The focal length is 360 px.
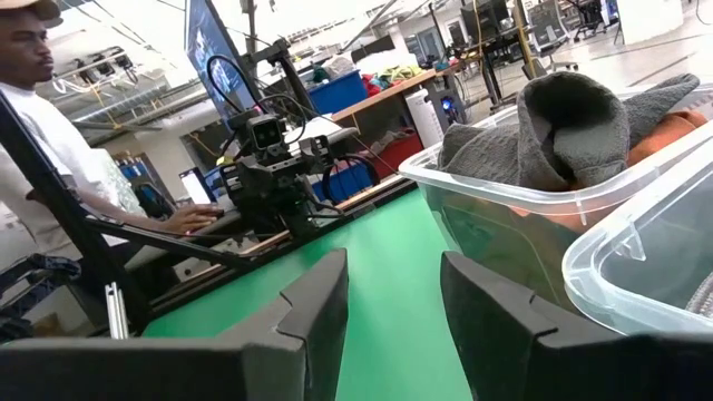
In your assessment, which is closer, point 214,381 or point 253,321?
point 214,381

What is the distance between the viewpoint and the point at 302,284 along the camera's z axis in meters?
0.080

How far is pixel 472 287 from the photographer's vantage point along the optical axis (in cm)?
8.2

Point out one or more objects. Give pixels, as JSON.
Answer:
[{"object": "white shirt", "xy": [45, 145]}]

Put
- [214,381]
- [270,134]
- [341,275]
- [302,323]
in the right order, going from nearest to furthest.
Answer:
[214,381] < [302,323] < [341,275] < [270,134]

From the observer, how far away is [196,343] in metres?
0.036

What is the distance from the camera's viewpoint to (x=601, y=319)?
5.62 inches

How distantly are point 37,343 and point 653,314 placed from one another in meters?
0.167

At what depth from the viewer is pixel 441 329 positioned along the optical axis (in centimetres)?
38.3

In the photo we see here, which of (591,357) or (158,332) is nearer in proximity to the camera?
(591,357)

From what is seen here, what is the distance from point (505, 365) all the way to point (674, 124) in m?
0.239

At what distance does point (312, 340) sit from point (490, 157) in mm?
260

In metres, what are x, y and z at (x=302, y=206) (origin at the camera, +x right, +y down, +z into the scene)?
(-0.116, 0.009, 0.764)

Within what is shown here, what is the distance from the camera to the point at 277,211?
755mm

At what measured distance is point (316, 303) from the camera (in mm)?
70

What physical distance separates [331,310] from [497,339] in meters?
0.034

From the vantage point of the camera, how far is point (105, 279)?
66.0 centimetres

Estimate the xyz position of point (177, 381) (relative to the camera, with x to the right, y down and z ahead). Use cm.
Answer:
(-1.8, 1.8, 3.6)
